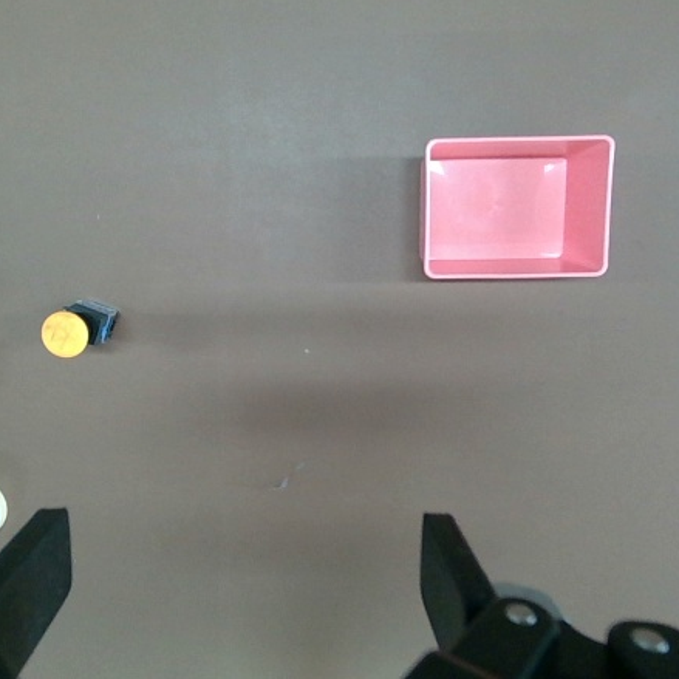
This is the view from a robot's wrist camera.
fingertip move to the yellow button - left by 0.175 m, then up by 0.003 m, then forward by 0.335 m
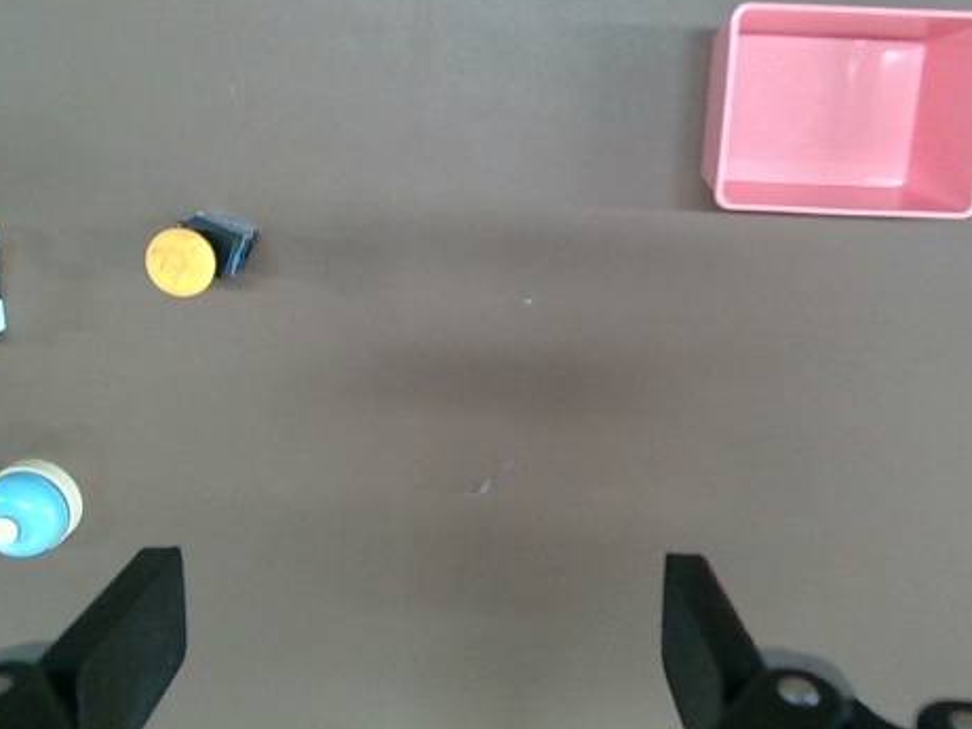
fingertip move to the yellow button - left by 0.156 m, then up by 0.034 m, then forward by 0.299 m
